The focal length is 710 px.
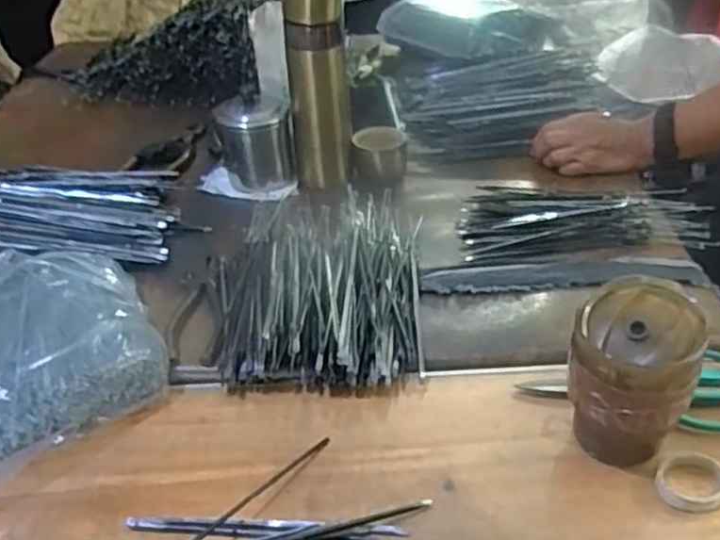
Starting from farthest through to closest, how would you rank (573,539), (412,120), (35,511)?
(412,120), (35,511), (573,539)

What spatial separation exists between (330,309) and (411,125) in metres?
0.426

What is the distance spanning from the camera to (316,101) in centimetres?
81.2

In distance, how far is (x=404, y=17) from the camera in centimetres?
118.4

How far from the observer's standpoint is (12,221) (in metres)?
0.737

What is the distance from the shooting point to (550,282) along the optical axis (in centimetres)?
65.8

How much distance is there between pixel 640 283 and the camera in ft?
1.589

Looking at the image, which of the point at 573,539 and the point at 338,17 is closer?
the point at 573,539

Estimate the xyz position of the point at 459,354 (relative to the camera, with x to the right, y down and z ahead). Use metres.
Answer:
(0.087, 0.075, 0.600)

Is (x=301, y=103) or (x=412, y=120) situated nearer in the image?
(x=301, y=103)

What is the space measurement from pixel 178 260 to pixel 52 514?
29.3cm

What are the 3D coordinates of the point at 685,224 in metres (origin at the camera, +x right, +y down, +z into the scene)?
(0.339, -0.046, 0.712)

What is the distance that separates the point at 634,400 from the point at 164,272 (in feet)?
1.545

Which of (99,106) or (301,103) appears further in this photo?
(99,106)

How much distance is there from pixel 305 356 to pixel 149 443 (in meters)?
0.138

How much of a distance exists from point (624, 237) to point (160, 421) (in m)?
0.479

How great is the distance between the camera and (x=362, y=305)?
2.001 feet

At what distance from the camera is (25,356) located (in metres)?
0.563

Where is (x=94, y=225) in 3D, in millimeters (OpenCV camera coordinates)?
(-262, -41, 736)

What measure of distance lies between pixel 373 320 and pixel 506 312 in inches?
5.04

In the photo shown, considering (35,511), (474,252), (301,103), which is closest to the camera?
(35,511)

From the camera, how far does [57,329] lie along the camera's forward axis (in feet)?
1.926

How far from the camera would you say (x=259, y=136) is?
82.9 cm
